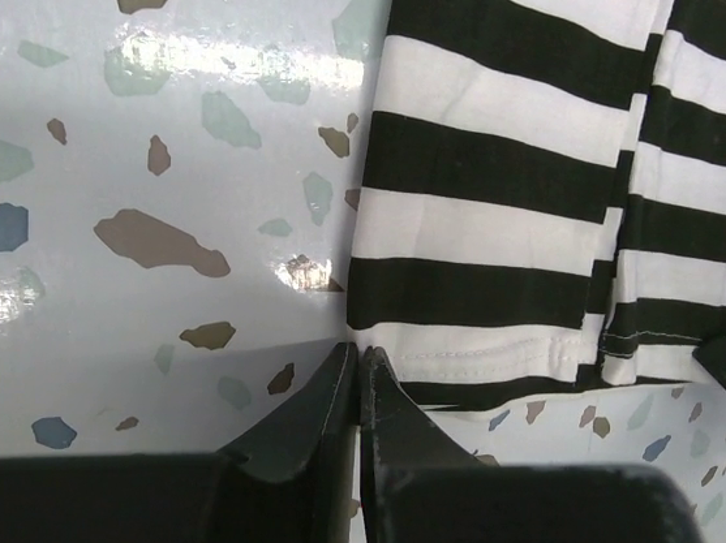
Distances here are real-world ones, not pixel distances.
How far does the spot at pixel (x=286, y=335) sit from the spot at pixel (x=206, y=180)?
Looks like 4.7 cm.
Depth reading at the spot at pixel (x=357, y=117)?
I'd estimate 13.7 cm.
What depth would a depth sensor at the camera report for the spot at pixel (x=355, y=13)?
The camera is 12.9 cm from the spot at pixel (x=355, y=13).
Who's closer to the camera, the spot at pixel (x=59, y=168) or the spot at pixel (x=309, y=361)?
The spot at pixel (x=59, y=168), it seems.
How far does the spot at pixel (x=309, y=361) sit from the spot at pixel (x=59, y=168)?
I get 7.8 cm.
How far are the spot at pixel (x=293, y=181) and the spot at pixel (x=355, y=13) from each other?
They're about 4.6 cm apart.
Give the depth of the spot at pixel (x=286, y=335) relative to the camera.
14.3 cm from the camera.
